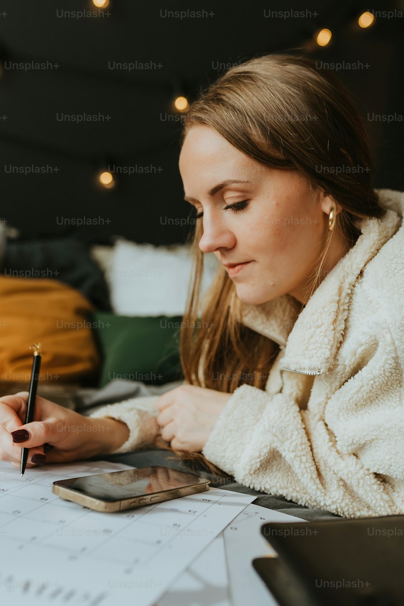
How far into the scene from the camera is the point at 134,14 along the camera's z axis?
6.76ft

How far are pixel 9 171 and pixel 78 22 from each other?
644 mm

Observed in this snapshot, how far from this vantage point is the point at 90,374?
56.1 inches

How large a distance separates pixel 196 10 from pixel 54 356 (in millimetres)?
1541

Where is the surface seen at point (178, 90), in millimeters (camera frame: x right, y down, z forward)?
(-92, -848, 2070)

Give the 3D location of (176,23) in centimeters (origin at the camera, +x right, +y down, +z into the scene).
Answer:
(-10, -113, 209)

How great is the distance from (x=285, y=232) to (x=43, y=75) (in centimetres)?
163

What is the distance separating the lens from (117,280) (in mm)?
1774

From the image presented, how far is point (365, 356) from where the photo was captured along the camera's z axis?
2.61 feet

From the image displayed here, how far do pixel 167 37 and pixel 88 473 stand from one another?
1852 mm

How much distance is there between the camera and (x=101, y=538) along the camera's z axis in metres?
0.56

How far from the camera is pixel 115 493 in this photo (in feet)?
2.13

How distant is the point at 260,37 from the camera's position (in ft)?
6.95

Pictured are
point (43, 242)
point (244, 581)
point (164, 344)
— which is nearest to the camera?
point (244, 581)

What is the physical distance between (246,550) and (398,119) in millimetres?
2254

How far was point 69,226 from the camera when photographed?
7.00 feet

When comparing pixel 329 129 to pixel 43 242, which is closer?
pixel 329 129

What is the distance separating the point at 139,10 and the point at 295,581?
2.17 m

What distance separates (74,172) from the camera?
2.15 m

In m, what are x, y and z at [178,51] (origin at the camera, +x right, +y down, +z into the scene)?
(-0.10, -1.02, 2.11)

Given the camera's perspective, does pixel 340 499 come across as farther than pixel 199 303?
No

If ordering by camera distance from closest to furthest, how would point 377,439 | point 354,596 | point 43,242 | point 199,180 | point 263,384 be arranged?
point 354,596
point 377,439
point 199,180
point 263,384
point 43,242

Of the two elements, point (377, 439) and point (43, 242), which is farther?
point (43, 242)
